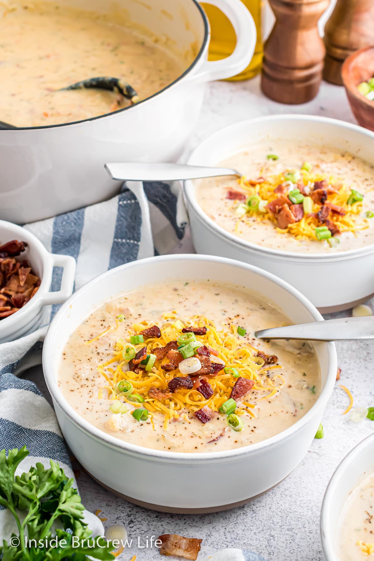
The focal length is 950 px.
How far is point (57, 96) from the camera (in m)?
0.737
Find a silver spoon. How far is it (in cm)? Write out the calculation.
Pixel: (164, 171)
Edges: (106, 169), (240, 174)
Size in pixels = √((240 − 106)² + (174 − 169)²) = 134 px
Physical size ≈ 9.7 cm
Distance = focal length × physical size / size in pixels = 950 × 9.7 / 134 = 68.8 cm
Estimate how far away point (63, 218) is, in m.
0.691
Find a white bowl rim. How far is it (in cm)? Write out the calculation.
Pixel: (164, 453)
Edges: (42, 366), (334, 370)
Size in pixels = √((334 − 42)² + (370 − 366)²) = 292 px
Physical size ≈ 16.0 cm
Distance = focal length × physical size / size in pixels = 950 × 16.0 / 292 = 52.1 cm
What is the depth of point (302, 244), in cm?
65.5
